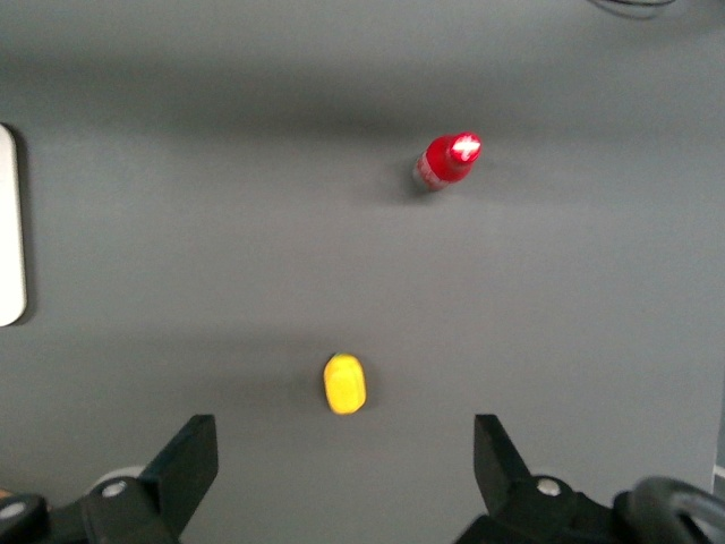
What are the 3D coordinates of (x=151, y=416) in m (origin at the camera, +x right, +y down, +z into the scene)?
(-0.301, 0.200, 0.601)

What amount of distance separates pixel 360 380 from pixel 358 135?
320 mm

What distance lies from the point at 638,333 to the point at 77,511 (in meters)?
0.683

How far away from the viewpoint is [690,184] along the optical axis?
59.1cm

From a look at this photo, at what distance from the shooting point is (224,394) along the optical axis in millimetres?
601

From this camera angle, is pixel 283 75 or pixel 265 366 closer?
pixel 283 75

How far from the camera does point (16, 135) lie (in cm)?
55.4

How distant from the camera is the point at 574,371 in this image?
0.615 m

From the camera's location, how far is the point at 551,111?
0.573m

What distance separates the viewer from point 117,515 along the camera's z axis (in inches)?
3.39

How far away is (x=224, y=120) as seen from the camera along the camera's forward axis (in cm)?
56.0

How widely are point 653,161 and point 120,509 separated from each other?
0.691m

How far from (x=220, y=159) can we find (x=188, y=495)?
51.2cm

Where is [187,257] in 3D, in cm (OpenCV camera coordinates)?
(-24.0, -1.9, 57.9)

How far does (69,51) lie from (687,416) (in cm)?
97.6

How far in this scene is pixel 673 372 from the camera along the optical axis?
2.036 ft

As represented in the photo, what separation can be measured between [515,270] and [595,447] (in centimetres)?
28.9

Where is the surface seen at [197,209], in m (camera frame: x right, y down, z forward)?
(-0.224, -0.083, 0.572)

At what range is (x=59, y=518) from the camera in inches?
3.79

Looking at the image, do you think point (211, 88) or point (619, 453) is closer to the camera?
point (211, 88)
